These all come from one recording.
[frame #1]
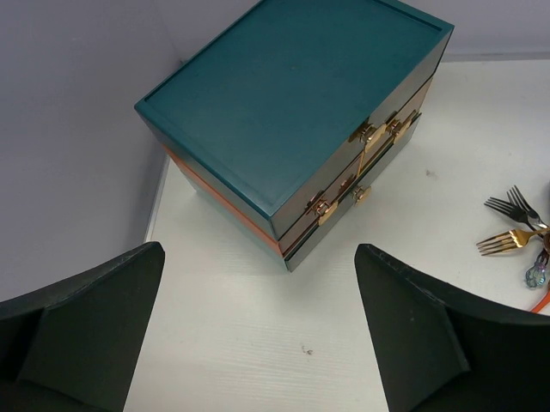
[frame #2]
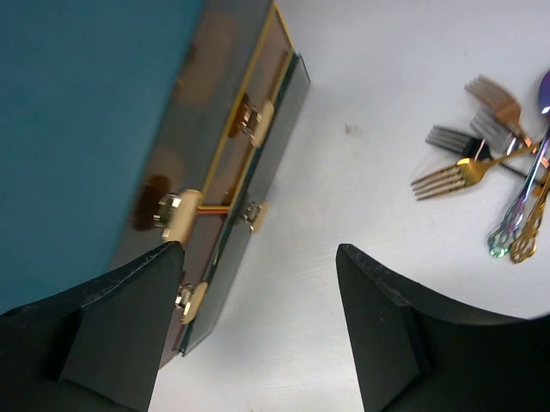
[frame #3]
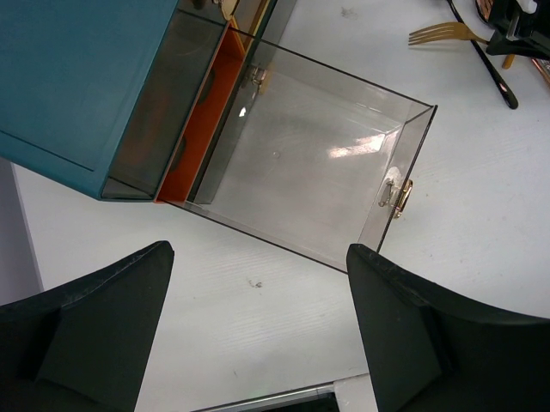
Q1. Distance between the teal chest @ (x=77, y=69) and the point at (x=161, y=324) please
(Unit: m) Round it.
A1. Around 0.33 m.

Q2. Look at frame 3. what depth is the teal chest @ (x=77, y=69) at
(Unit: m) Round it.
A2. Around 0.20 m.

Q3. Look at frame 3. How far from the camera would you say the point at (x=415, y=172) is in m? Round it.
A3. Around 0.41 m.

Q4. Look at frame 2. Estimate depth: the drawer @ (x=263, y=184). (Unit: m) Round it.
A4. Around 0.37 m.

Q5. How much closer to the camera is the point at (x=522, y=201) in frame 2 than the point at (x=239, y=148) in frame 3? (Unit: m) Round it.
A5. 0.09 m.

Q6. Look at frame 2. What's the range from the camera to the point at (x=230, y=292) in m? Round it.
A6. Around 0.41 m.

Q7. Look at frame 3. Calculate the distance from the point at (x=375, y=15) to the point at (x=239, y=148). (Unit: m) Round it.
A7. Around 0.24 m.

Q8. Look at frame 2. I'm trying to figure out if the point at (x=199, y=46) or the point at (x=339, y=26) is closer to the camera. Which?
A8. The point at (x=199, y=46).

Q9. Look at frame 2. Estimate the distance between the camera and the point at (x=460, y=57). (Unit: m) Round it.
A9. Around 0.35 m.

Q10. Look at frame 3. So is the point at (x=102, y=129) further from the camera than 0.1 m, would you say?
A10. Yep.

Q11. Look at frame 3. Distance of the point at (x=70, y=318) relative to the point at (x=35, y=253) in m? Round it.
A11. Around 0.47 m.

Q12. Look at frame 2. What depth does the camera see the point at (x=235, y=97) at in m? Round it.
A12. Around 0.24 m.

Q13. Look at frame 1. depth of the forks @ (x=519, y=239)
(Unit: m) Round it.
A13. Around 0.48 m.

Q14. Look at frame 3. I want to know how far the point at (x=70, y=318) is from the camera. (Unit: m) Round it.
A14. Around 0.08 m.

